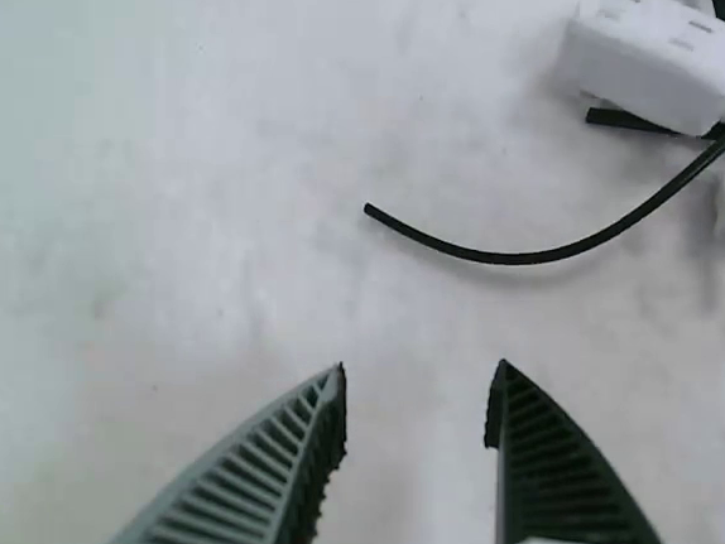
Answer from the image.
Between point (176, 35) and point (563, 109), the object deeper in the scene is point (176, 35).
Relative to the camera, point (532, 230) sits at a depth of 7 in.
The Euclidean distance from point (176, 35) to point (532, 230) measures 6 in.
